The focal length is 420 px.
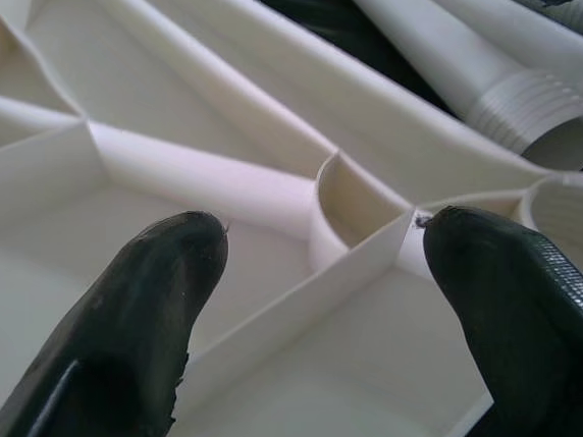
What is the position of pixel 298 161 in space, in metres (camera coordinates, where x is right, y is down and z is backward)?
(0.004, -0.033, -0.236)

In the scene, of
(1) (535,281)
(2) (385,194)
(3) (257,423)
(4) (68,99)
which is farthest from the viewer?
(4) (68,99)

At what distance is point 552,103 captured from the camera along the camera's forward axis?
24.1cm

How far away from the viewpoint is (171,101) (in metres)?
0.285

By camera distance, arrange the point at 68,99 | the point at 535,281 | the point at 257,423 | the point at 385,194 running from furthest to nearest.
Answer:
the point at 68,99
the point at 385,194
the point at 257,423
the point at 535,281

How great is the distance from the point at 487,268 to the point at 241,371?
4.19 inches

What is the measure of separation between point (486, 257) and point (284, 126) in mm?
193

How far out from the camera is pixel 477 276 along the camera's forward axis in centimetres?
7.9

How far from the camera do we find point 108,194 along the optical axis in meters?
0.230

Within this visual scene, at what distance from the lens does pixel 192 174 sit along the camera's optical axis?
0.755 ft

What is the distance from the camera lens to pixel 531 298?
6.4 cm

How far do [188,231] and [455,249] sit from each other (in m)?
0.056

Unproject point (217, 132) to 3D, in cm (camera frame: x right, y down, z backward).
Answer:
(-4.7, -5.4, -25.9)

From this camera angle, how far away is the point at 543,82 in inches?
10.10

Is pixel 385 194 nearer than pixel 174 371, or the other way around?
pixel 174 371

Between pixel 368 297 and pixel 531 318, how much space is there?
10.9 cm

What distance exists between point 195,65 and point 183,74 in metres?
0.011

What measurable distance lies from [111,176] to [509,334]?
0.225 meters

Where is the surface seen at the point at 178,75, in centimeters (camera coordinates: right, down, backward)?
(-8.4, -10.7, -30.6)

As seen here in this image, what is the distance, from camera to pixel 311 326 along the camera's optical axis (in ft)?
0.541

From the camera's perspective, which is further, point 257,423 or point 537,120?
point 537,120

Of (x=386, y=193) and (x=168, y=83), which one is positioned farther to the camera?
(x=168, y=83)

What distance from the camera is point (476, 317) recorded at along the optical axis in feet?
0.261
